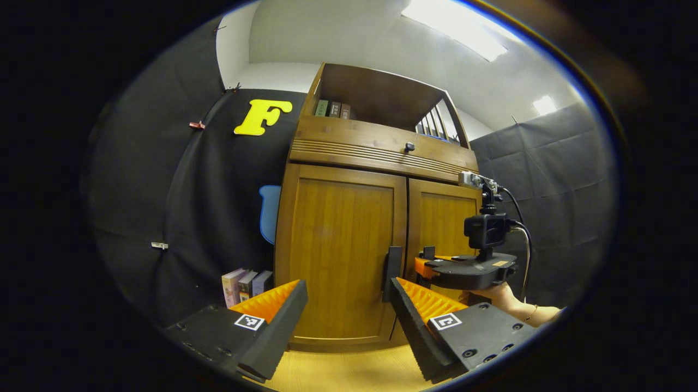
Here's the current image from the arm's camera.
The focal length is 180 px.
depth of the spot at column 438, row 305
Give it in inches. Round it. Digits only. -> 3
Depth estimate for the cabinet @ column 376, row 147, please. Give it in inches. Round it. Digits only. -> 16
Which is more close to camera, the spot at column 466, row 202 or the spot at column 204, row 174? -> spot at column 466, row 202
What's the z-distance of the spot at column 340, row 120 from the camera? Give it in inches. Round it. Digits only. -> 16
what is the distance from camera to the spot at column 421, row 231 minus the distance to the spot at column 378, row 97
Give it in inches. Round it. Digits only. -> -14
